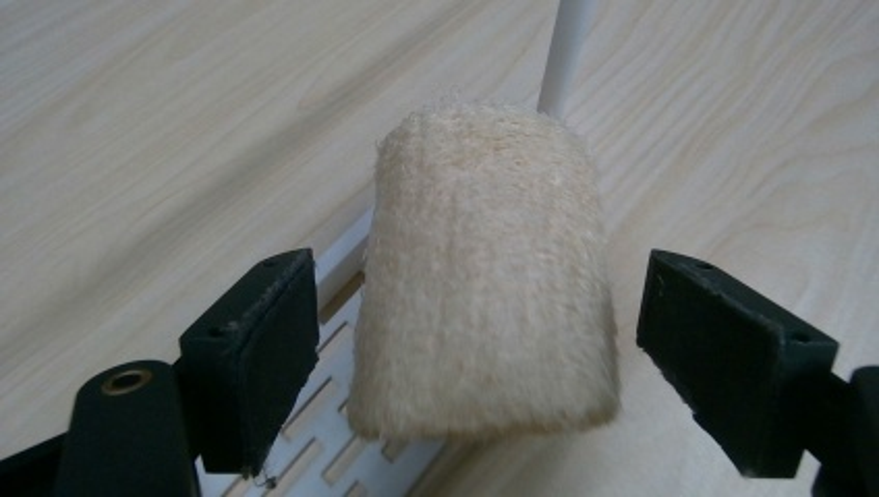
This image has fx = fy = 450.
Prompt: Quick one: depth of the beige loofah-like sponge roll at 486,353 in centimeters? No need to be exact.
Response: 8

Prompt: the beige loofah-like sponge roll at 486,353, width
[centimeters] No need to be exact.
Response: 5

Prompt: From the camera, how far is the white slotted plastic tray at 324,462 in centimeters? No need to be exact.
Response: 13

